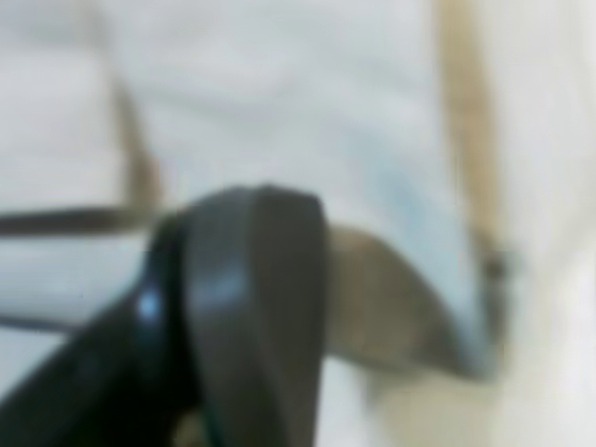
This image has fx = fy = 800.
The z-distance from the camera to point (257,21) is 13 cm.
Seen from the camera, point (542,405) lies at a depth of 14 cm.
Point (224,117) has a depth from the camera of 14 cm.
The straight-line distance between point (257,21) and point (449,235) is 5 cm.
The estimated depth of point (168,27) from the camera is 13 cm.
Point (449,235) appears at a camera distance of 14 cm.
